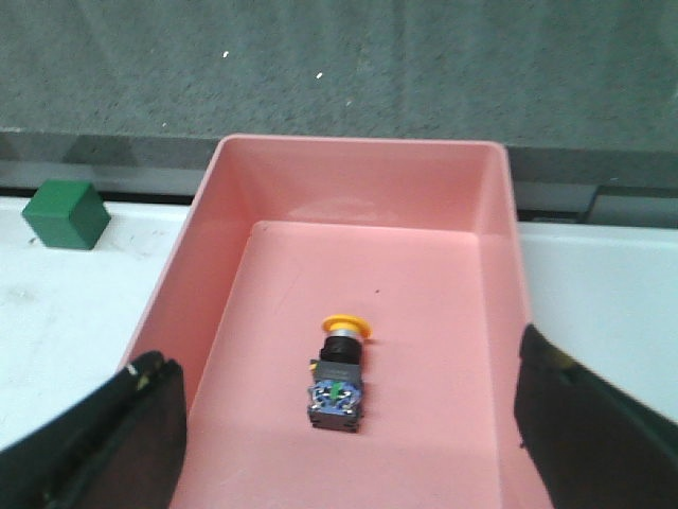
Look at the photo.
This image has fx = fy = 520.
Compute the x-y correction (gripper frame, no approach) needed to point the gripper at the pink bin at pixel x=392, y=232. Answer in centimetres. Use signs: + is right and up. (4.9, -9.7)
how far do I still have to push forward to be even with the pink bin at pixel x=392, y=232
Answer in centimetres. 37.6
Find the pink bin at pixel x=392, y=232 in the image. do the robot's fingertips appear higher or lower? lower
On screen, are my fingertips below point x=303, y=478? no
